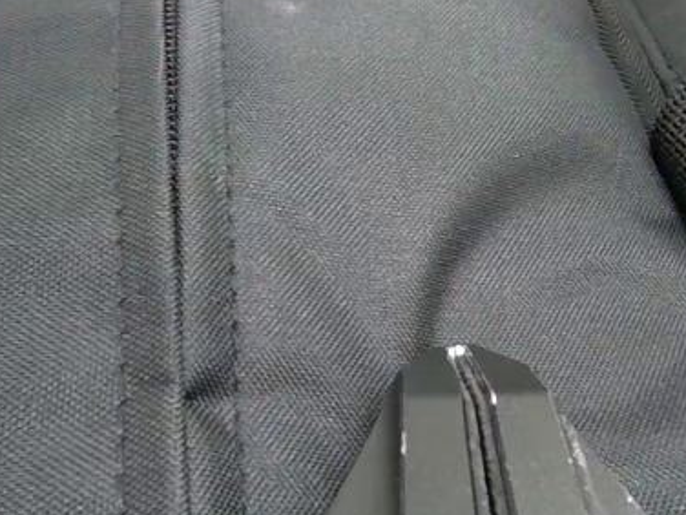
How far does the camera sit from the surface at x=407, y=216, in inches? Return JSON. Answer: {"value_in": 4.5}
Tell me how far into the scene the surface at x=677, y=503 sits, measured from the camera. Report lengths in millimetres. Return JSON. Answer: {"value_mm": 93}
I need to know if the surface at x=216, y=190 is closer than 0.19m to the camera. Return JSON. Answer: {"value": true}
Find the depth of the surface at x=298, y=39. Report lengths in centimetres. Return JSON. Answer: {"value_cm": 13.7}
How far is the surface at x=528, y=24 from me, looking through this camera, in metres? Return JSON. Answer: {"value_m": 0.150}
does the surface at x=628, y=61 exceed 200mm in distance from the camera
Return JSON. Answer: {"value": false}
